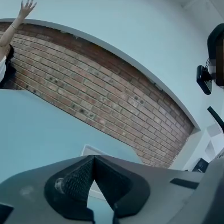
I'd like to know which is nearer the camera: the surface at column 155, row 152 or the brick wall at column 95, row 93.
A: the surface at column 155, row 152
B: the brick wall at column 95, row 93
B
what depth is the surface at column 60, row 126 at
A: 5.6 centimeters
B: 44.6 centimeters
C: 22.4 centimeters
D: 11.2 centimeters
B
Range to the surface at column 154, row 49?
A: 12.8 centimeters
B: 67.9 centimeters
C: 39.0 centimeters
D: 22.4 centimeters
B
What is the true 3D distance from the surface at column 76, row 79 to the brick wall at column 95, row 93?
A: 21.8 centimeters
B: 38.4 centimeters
A
